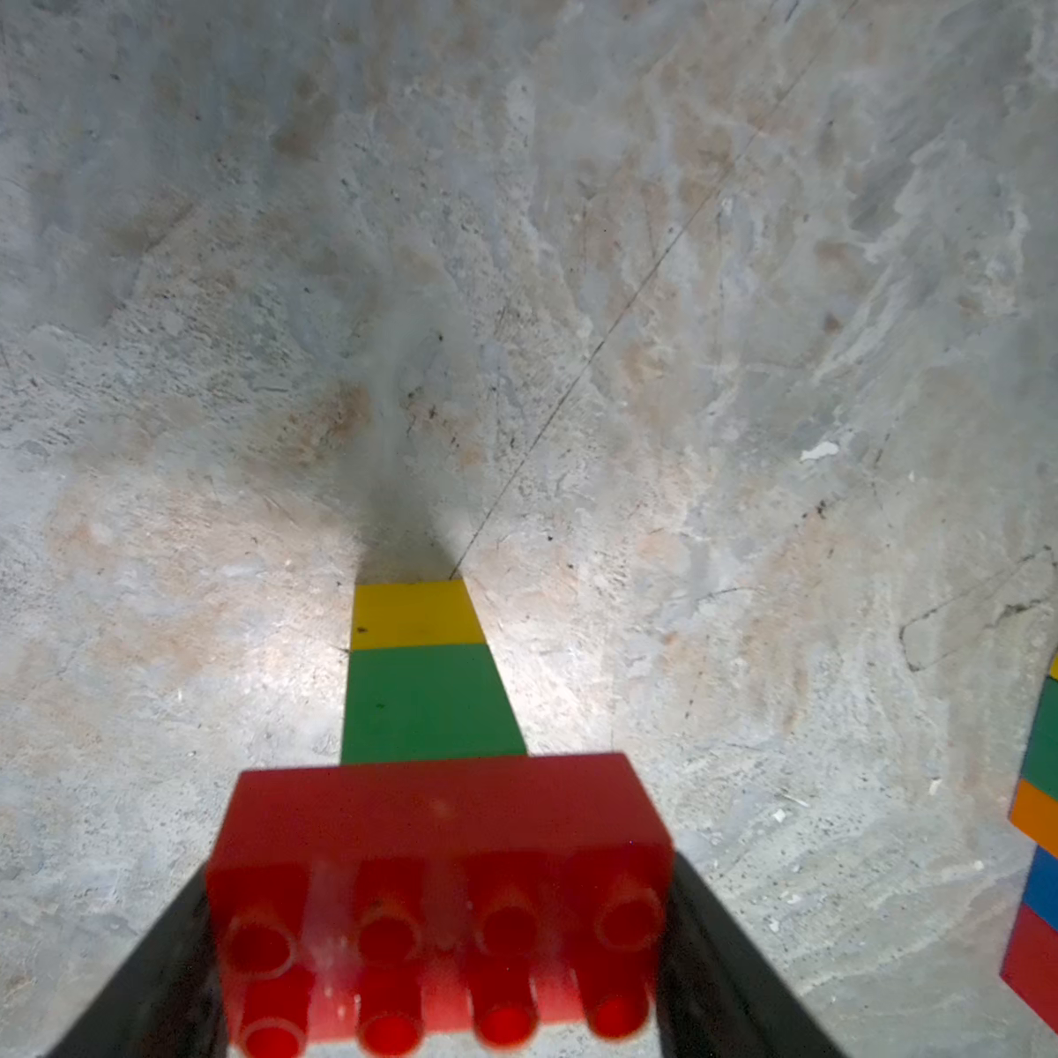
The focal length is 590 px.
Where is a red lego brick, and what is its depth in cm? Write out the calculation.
Location: (427, 894)
Opposite edges: (212, 919), (665, 894)
Span in the image = sqrt((665 - 212)^2 + (919 - 894)^2) = 454 px
Actual span: about 6.2 cm
Depth = focal length * actual span / span in the image = 590 * 6.2 / 454 = 8.1 cm
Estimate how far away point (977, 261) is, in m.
0.16
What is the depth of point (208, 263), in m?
0.14
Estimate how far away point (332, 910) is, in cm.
8.0
